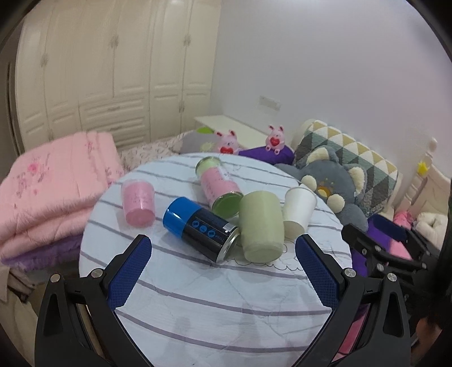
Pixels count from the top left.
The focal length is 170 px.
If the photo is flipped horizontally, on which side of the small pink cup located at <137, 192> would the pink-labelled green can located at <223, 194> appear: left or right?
left
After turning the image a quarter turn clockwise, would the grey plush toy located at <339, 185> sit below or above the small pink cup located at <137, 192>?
below
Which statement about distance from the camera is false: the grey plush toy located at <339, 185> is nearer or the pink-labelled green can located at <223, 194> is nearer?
the grey plush toy is nearer
